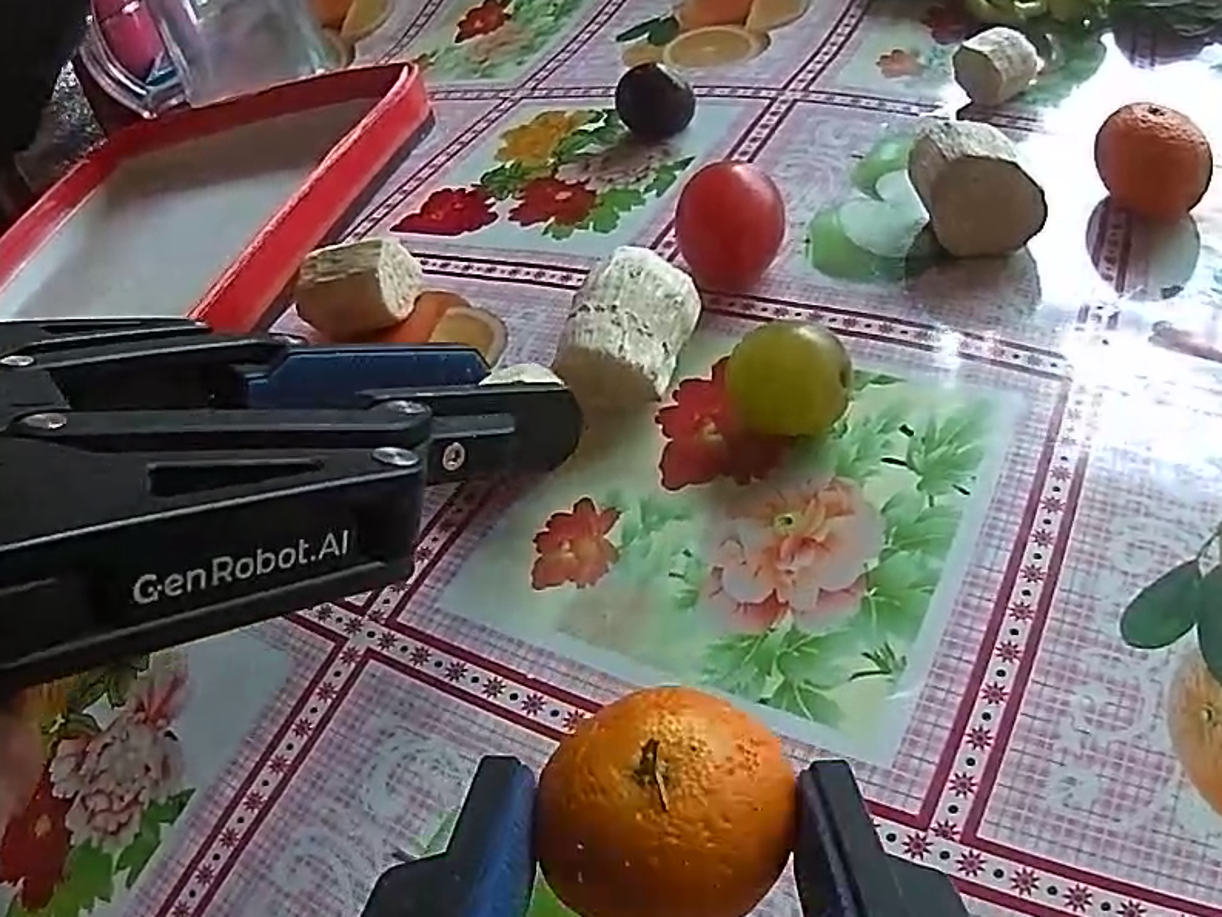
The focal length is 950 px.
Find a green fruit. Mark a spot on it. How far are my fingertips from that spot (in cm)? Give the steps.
Where the fingertips would meet: pixel (663, 802), depth ≈ 12.9 cm
Green fruit: pixel (791, 366), depth ≈ 19.7 cm
Forward = object depth - fingertip depth = 19.7 - 12.9 = 6.8 cm
Right of the fingertips ≈ 2.7 cm
Down from the fingertips ≈ -7.3 cm
Distance = sqrt(forward^2 + right^2 + down^2) = sqrt(6.8^2 + 2.7^2 + (-7.3)^2) = 10.3 cm
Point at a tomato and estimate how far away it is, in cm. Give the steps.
Pixel: (731, 219)
Opposite edges: (675, 227), (785, 227)
Size in pixels = 785 - 675 = 110 px
True size ≈ 2.9 cm
Depth = focal length * true size / size in pixels = 950 * 2.9 / 110 = 25.0 cm
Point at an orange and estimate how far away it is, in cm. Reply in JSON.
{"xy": [663, 797], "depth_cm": 10.9}
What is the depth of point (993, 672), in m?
0.16
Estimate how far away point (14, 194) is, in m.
0.69
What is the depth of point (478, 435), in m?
0.17
